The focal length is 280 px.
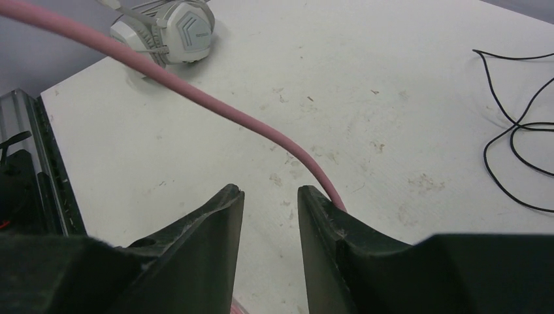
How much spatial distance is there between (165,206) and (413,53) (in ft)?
1.39

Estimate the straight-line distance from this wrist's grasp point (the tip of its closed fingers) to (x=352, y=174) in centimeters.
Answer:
21.3

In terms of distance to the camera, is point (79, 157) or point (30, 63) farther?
point (30, 63)

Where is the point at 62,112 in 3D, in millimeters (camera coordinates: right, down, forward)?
(-378, -79, 499)

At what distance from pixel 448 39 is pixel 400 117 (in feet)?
0.59

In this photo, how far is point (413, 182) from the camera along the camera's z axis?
1.051ft

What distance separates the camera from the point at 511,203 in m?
0.29

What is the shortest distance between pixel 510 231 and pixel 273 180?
0.25m

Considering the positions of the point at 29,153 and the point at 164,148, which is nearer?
the point at 164,148

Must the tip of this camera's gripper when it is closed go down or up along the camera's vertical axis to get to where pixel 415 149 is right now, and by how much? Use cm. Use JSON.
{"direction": "up", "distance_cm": 2.7}

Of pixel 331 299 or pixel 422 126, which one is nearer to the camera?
pixel 331 299

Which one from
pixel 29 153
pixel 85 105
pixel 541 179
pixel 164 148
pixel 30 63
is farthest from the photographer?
pixel 30 63

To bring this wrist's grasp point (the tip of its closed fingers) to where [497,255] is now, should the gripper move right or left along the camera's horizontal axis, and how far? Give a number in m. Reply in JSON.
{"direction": "right", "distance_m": 0.029}

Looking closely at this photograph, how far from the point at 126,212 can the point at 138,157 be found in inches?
3.38

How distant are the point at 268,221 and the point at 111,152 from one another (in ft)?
0.89

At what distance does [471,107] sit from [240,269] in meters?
0.35

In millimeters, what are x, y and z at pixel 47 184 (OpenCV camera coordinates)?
(-331, 41, 407)

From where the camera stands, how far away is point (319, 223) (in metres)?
0.09

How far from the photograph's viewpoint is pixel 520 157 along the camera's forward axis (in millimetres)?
313

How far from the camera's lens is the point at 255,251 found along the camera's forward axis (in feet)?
1.01

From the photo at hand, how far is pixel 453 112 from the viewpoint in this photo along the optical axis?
0.36 metres

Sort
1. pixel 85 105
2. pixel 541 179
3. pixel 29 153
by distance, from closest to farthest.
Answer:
pixel 541 179, pixel 29 153, pixel 85 105

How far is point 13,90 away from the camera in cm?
55.0

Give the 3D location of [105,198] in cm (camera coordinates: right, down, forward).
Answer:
(-22.9, 5.7, 38.0)

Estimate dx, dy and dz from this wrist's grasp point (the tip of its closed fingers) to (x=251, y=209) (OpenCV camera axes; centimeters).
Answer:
(-2.5, 4.4, 18.6)

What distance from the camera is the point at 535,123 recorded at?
335 mm

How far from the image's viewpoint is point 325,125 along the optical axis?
386mm
